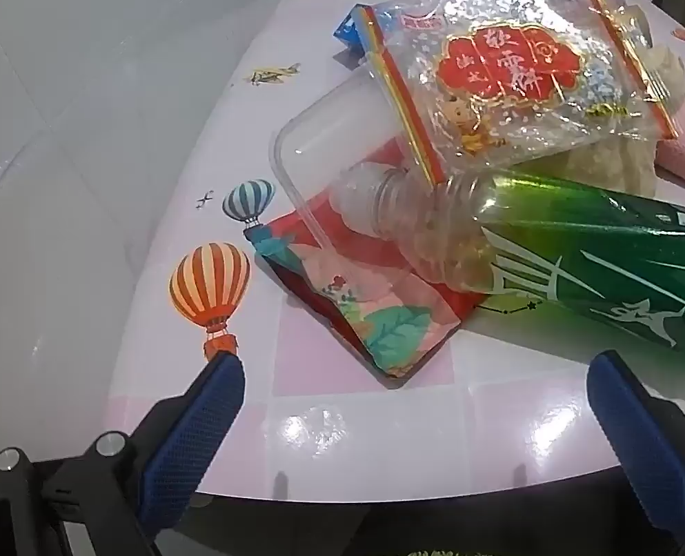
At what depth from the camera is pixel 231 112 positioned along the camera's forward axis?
1.345 feet

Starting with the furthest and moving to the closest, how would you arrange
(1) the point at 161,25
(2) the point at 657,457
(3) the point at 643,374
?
(1) the point at 161,25, (3) the point at 643,374, (2) the point at 657,457

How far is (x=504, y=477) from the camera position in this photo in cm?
16.9

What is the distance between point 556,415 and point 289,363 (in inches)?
5.61

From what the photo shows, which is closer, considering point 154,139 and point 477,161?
point 477,161

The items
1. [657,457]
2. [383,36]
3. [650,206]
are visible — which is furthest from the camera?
[383,36]

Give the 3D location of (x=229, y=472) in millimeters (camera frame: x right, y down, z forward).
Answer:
(-63, 104, 206)

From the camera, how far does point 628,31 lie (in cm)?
17.1

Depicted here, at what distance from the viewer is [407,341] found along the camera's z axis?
21.7 centimetres

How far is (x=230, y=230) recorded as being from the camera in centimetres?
30.5

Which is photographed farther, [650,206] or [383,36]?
[383,36]

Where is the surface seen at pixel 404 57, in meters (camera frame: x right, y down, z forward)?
(0.030, -0.116, 0.201)

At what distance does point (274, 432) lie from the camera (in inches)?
8.38

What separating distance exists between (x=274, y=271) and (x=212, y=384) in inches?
6.57

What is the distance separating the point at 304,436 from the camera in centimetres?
20.7

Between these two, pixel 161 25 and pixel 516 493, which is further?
pixel 161 25

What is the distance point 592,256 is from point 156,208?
0.383 metres

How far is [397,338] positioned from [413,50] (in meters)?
0.154

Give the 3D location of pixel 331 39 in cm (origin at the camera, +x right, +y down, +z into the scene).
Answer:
(-2.2, -28.9, 46.3)

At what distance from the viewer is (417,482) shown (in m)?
0.180

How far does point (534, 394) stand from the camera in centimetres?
18.6

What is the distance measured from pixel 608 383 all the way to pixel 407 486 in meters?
0.123

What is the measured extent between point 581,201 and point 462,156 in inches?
2.27
